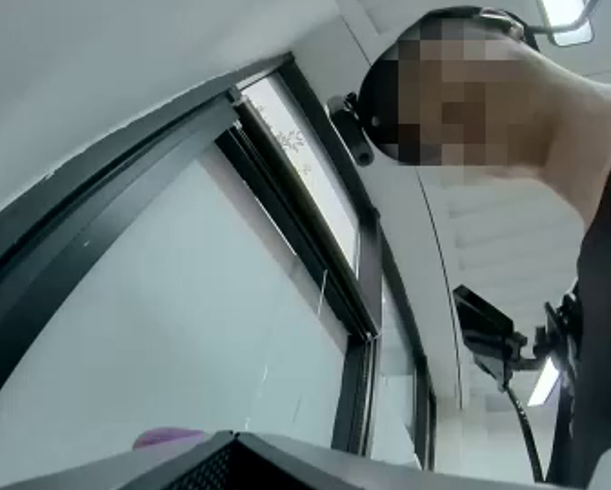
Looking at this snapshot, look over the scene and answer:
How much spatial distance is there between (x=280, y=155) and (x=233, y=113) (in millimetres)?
139

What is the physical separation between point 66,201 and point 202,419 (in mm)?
374

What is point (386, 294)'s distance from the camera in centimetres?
228.6

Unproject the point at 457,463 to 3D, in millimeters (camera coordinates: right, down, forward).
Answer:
(2101, 2568, 2730)

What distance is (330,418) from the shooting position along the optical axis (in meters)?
0.77

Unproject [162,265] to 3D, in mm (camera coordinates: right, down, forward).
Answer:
(-219, 25, 388)

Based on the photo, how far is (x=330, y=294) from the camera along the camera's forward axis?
0.88m

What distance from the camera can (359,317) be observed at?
94.4cm

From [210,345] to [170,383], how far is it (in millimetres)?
107

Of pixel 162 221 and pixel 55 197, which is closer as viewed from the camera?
pixel 55 197

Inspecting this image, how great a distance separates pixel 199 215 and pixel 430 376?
11.601 ft

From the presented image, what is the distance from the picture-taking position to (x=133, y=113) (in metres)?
0.31

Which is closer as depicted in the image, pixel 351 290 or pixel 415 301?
pixel 351 290

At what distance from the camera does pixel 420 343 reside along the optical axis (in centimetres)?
275.3

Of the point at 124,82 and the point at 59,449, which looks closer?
the point at 59,449

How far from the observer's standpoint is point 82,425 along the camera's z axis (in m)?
0.20

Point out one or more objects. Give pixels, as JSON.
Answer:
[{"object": "cloth", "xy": [171, 438]}]

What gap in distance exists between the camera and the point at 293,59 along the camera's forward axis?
130.0cm
